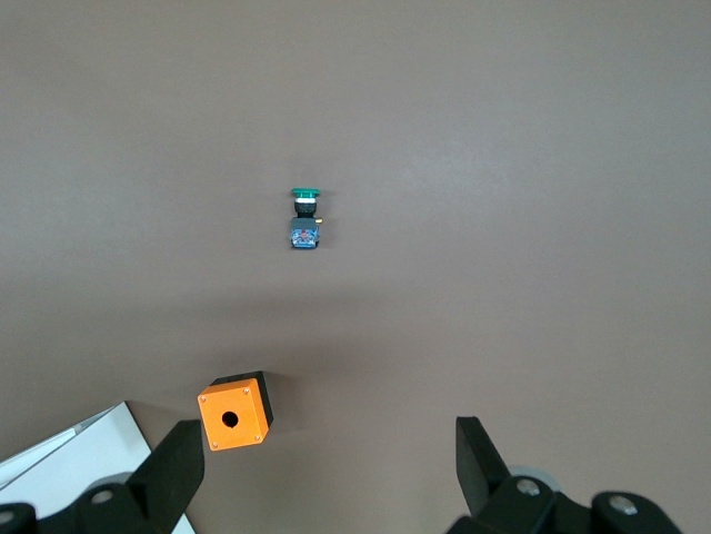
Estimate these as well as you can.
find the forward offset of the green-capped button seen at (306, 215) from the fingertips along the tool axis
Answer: 420 millimetres
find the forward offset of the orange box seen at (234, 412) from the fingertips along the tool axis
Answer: 376 millimetres
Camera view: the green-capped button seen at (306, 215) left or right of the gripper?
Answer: Left
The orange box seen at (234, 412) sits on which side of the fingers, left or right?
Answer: Left
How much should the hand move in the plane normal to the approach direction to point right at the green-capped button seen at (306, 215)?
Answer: 54 millimetres to the left; 83 millimetres up
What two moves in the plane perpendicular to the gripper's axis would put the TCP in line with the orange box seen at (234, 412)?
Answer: 145 millimetres to the left; 171 millimetres down
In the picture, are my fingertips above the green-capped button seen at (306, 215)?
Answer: No
